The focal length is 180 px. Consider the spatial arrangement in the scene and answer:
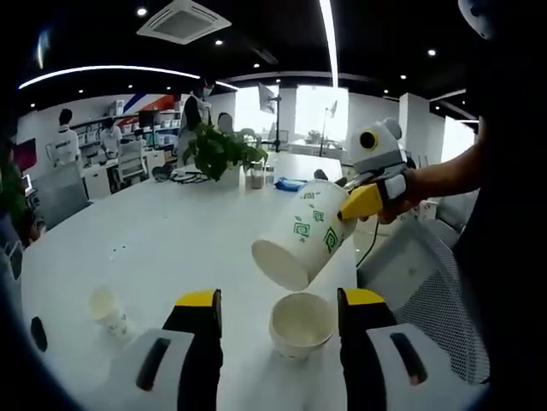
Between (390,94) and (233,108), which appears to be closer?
(390,94)

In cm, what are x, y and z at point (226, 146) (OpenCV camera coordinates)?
(-21.9, -24.8, 72.8)

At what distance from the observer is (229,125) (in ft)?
7.257

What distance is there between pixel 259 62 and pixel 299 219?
5.347 metres

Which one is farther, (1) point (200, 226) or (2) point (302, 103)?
(2) point (302, 103)

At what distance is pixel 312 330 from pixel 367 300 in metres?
0.116

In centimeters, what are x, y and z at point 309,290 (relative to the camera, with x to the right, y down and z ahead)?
(6.3, 17.1, 32.6)

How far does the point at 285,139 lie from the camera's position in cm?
479.4

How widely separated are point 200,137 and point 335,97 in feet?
17.610

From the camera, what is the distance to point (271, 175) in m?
0.911

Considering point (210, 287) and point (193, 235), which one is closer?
point (210, 287)

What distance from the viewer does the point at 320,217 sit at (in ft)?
0.451

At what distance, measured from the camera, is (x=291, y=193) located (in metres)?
0.824

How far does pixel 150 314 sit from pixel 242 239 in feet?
1.011

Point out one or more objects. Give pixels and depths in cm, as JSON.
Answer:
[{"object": "upright paper cup", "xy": [301, 324], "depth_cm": 17.1}, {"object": "white tabletop", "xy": [171, 248], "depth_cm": 40.5}, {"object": "printed cup", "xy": [306, 237], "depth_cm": 12.6}]

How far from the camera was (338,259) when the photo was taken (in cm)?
41.7

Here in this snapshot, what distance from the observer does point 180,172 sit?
1077 mm

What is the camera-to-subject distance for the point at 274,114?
226.4 centimetres
